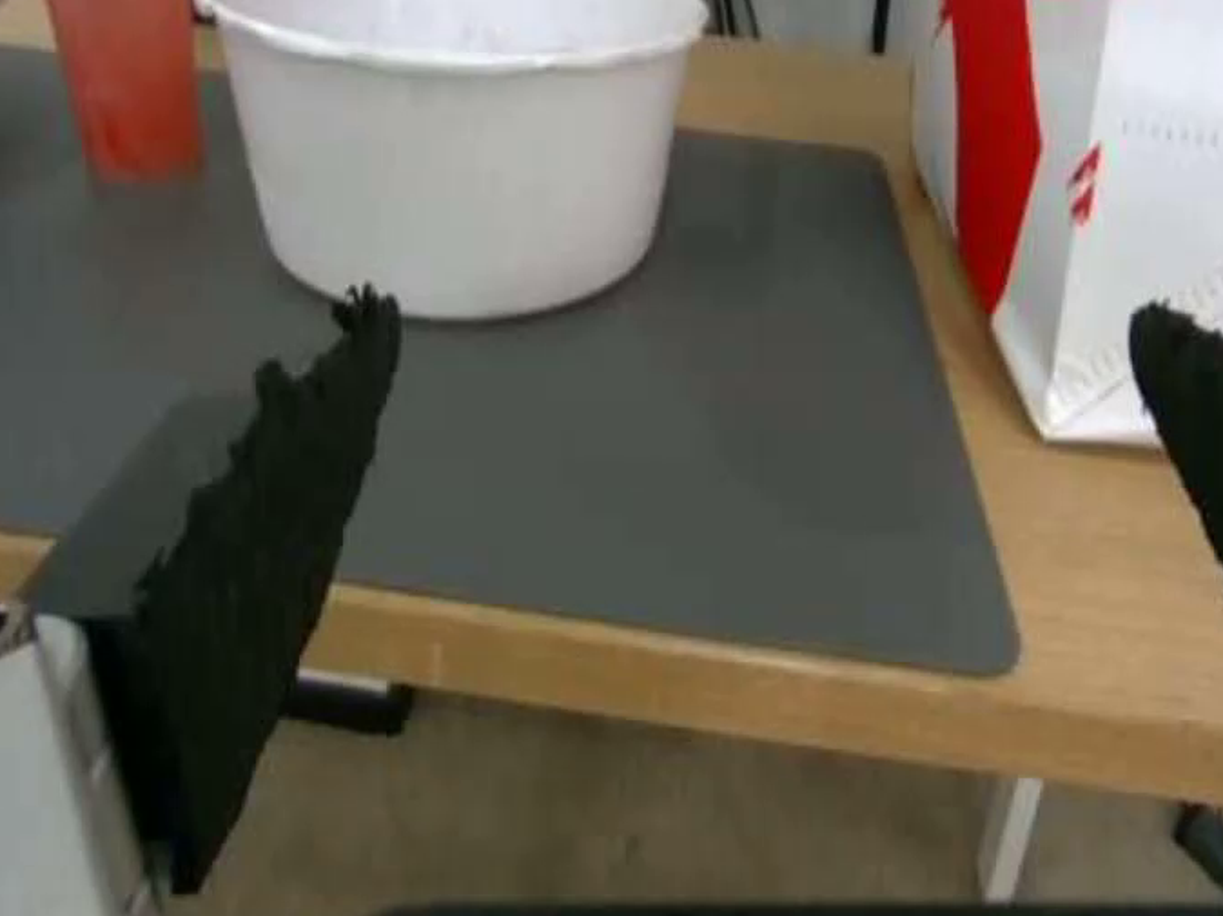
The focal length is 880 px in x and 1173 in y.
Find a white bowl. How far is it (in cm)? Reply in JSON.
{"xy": [458, 104], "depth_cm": 32.8}
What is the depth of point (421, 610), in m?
0.265
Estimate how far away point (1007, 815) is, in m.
1.103
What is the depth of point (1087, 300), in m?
0.331
